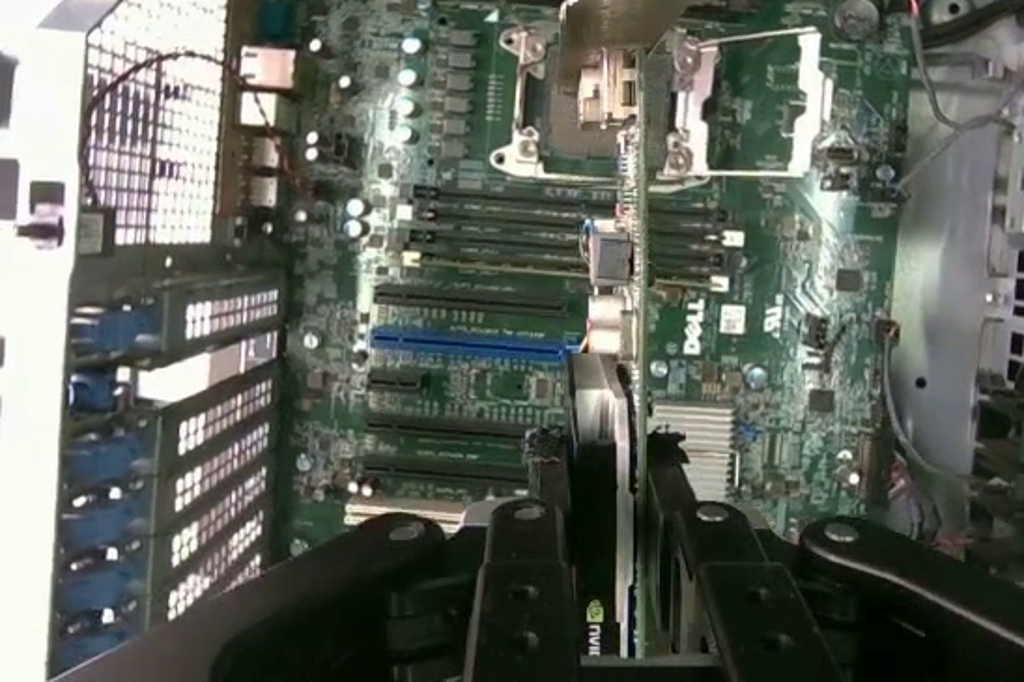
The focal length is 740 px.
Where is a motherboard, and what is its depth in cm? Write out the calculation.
Position in the image: (451, 204)
Endpoints: (286, 224), (895, 248)
Apparent size = sqrt((895 - 286)^2 + (248 - 224)^2) = 609 px
Real size: about 28.7 cm
Distance = focal length * real size / apparent size = 740 * 28.7 / 609 = 34.9 cm
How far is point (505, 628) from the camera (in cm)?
7.6
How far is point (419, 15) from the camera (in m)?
0.34
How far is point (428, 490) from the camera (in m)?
0.35
